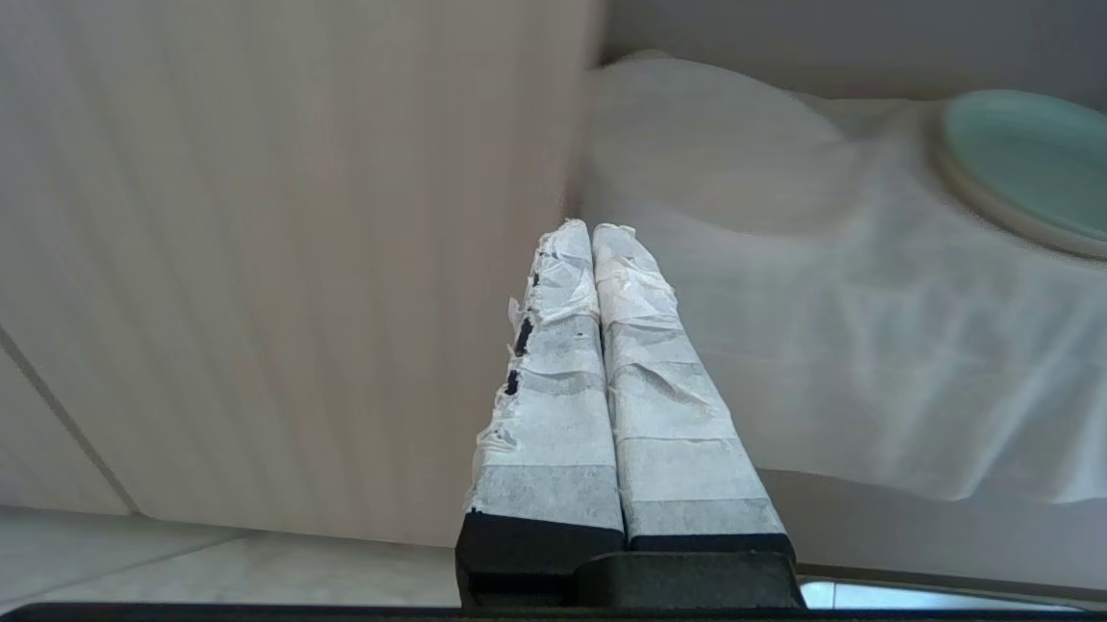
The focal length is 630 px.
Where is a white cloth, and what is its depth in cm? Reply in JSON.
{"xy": [924, 349], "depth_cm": 45.2}
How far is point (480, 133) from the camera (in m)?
0.329
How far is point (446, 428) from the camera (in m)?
0.519
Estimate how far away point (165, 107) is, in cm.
32.9
